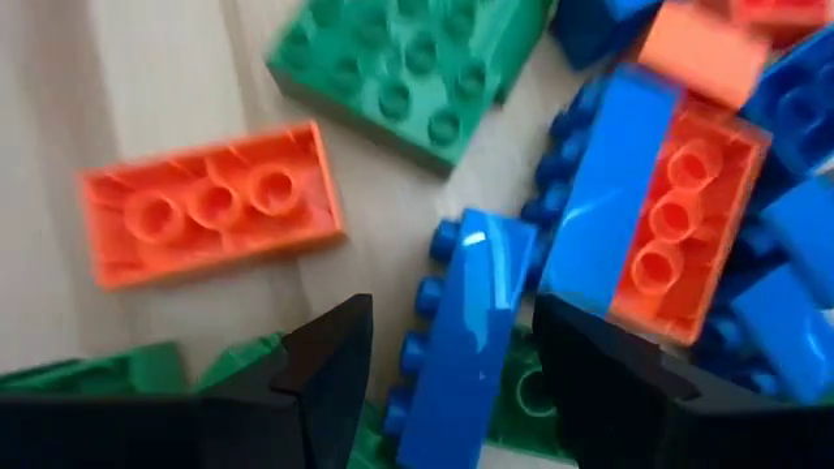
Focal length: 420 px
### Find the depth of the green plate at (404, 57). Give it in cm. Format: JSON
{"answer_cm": 12.3}

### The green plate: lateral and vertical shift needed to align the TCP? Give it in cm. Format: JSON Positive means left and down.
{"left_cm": 1.5, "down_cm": -6.1}

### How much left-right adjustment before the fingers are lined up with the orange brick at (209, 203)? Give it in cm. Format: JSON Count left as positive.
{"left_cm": 6.8}

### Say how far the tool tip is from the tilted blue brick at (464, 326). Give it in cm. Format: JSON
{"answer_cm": 0.7}

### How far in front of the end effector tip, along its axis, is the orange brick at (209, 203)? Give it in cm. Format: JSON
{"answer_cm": 1.3}

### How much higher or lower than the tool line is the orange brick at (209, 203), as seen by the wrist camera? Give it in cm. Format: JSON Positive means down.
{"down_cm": -2.4}

